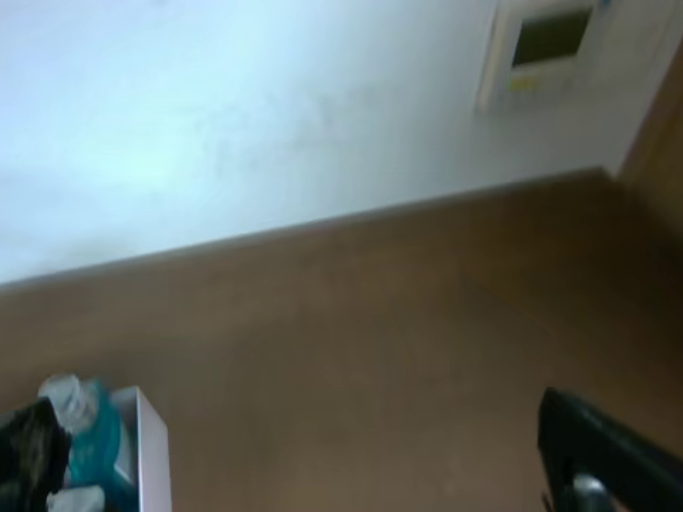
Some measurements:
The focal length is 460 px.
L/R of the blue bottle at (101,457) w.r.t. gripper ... left
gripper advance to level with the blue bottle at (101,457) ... 0.178 m
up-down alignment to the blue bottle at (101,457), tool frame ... 0.211 m down
